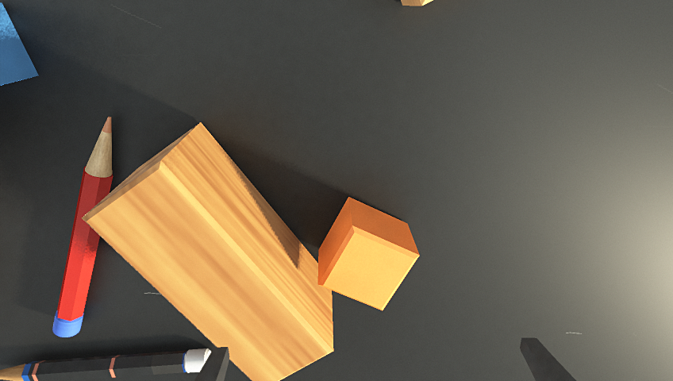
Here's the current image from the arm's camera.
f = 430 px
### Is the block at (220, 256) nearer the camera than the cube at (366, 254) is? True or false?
true

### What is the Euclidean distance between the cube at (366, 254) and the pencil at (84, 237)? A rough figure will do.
approximately 11 cm

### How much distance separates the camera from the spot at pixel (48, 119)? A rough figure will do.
approximately 16 cm

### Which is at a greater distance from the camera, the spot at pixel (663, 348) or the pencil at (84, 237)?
the spot at pixel (663, 348)

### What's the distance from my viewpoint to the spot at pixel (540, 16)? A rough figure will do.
approximately 15 cm

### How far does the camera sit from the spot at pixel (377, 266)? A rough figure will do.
approximately 16 cm

